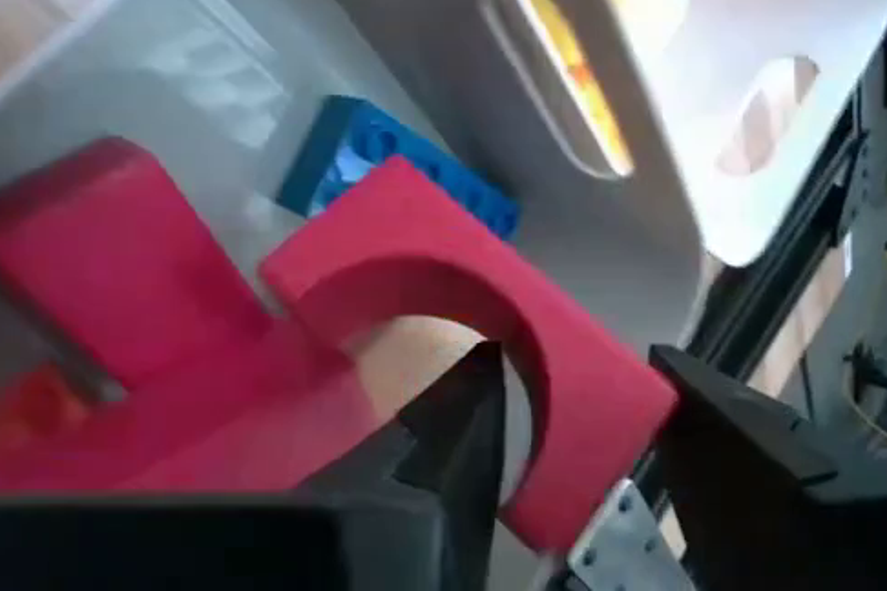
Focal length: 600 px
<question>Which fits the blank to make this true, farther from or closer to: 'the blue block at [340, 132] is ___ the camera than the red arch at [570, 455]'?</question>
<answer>farther from</answer>
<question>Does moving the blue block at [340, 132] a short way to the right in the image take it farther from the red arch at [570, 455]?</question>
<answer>no</answer>
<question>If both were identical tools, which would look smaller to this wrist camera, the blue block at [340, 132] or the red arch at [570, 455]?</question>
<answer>the blue block</answer>
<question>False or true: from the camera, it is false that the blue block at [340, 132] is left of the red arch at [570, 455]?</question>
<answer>false</answer>
